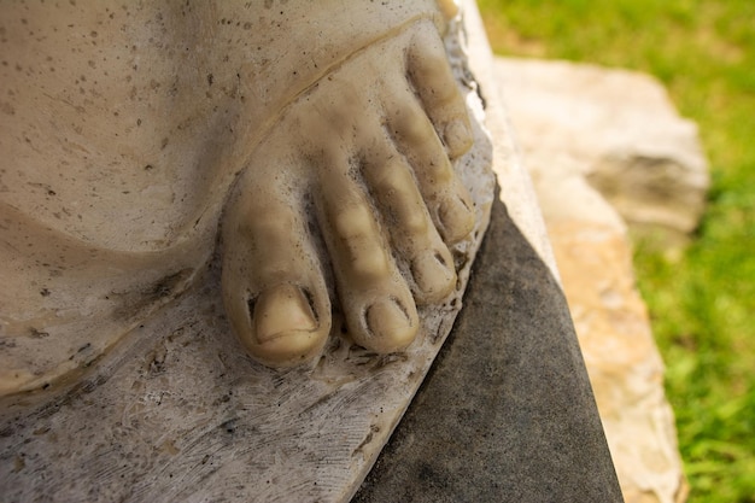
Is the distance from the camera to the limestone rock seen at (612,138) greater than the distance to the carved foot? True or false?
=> true
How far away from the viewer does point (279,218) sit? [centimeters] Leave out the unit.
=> 34.8
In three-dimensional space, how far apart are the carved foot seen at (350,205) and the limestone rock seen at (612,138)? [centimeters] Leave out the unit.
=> 36.9
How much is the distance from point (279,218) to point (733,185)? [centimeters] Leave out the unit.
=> 48.7
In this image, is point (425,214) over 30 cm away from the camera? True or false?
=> true
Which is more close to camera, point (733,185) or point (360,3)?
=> point (360,3)
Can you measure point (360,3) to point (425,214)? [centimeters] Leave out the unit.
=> 6.9
